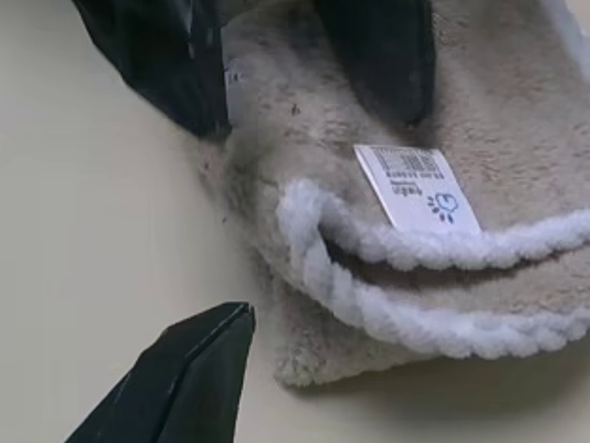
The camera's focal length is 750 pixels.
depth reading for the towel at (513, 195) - 7.8 in
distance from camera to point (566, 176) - 7.9 in
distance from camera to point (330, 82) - 8.1 in
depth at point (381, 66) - 7.9 in
